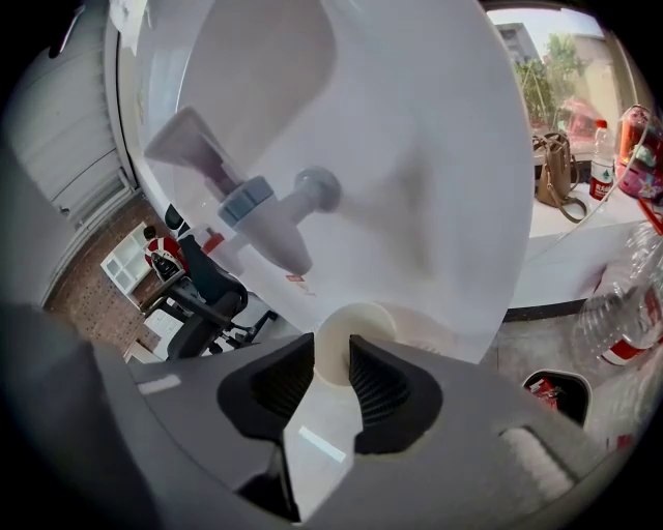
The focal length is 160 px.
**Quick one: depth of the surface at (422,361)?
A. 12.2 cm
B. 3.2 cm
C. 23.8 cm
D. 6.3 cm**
D

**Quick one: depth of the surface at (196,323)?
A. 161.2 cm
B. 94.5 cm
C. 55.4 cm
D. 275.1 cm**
C

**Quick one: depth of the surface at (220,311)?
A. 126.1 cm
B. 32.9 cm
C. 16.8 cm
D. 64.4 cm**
D

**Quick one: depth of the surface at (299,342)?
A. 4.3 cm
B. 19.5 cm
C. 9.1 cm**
C

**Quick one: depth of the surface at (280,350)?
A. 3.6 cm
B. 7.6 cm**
B

